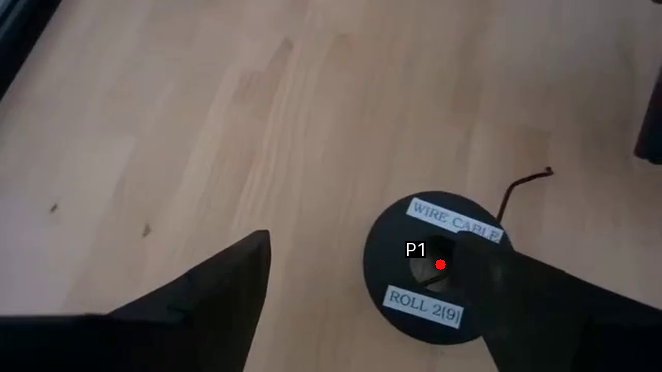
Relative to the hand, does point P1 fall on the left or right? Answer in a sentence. To line up with point P1, the gripper must shift right.
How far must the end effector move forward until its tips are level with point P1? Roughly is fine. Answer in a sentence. In the pointing direction, the distance still to close between the jaws and point P1 is 0.04 metres.
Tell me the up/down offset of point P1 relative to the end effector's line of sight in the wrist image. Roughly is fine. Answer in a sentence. To line the gripper up with point P1 in its own frame, it must move 0.03 metres down.
